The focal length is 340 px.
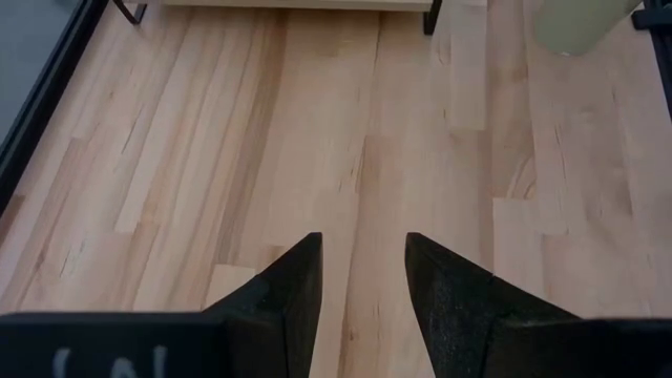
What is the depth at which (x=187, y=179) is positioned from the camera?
376 mm

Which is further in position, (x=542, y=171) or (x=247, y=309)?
(x=542, y=171)

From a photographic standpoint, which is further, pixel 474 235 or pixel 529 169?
pixel 529 169

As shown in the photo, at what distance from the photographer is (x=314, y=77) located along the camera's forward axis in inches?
16.38

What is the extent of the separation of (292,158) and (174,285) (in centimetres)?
17.7

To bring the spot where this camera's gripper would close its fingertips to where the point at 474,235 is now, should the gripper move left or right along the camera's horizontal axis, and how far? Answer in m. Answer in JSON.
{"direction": "right", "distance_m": 0.126}

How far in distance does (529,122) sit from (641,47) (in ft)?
0.602

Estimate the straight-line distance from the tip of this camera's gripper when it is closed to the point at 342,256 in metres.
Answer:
0.233

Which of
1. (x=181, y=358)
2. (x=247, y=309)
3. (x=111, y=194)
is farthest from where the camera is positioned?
(x=111, y=194)

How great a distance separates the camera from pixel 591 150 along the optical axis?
36.7 cm

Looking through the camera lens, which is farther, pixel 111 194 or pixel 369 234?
pixel 111 194

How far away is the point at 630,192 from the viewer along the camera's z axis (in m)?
0.349

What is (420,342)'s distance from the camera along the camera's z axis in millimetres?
308

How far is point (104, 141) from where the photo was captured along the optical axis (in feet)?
1.305

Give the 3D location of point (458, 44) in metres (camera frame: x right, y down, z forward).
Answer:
(0.151, -0.186, 0.425)

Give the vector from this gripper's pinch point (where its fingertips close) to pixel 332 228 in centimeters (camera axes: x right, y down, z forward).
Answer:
(-1.6, 1.7, 23.9)

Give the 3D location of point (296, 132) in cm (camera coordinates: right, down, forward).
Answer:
(-4.8, -6.8, 39.0)

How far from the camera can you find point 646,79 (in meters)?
0.396

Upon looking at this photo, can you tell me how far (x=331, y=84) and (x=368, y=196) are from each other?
15.0cm

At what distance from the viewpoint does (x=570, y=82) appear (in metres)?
0.399

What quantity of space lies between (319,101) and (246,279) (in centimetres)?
21.7

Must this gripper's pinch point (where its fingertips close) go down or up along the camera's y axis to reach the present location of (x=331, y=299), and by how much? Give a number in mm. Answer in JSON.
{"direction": "down", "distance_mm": 83}

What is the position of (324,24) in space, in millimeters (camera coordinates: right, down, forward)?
(-18, -221, 446)

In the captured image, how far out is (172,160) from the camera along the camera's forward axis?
385 mm

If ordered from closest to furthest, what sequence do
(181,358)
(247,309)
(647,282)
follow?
(181,358) → (247,309) → (647,282)

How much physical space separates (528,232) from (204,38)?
45.5 cm

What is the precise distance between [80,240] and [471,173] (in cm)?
42.2
